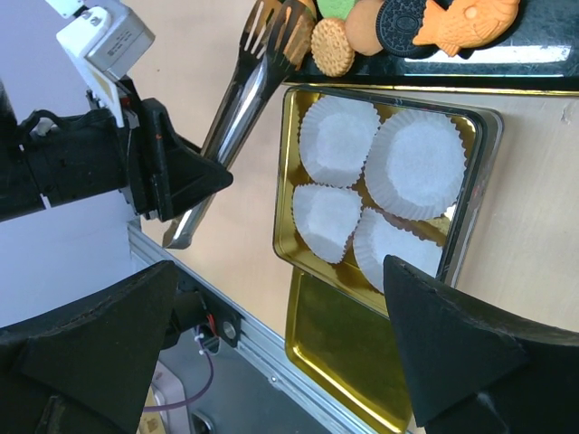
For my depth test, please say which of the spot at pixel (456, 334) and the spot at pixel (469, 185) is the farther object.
the spot at pixel (469, 185)
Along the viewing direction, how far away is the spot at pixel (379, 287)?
32.9 cm
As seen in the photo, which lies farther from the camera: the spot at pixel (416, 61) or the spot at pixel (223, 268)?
the spot at pixel (223, 268)
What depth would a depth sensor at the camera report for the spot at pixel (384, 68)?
29.7 cm
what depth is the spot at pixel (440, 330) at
9.2 cm
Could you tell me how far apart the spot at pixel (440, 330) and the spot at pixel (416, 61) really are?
24.7 cm
